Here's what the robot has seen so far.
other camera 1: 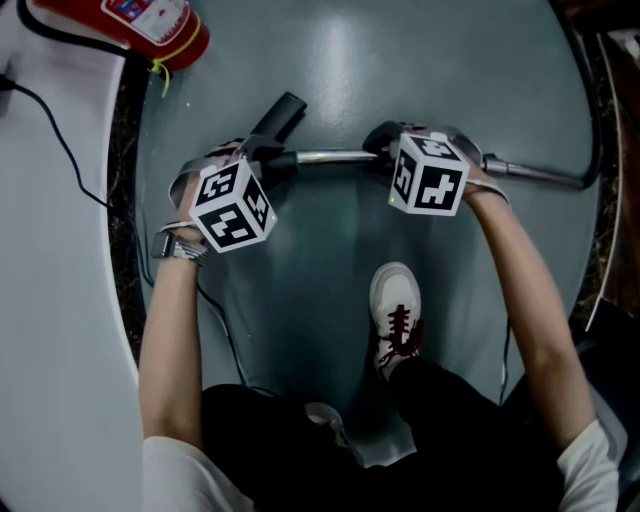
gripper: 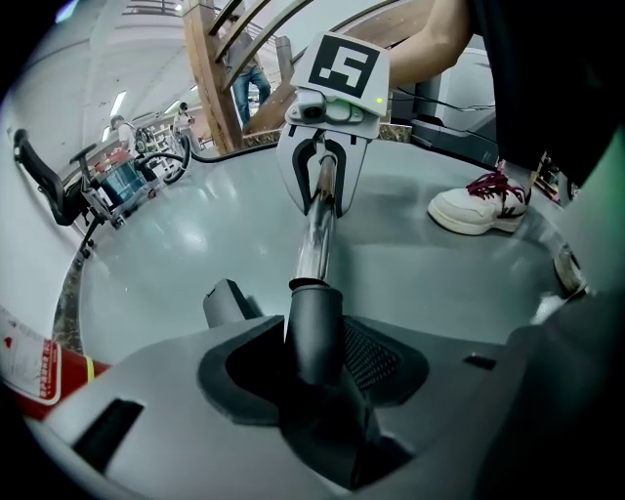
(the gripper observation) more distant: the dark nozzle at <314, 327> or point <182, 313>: Point <182, 313>
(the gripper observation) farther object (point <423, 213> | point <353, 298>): Point <423, 213>
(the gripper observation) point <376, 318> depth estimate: 144 millimetres
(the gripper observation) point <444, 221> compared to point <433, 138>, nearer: Point <444, 221>
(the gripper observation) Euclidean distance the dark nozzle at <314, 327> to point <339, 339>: 18 millimetres
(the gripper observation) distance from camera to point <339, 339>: 86 millimetres
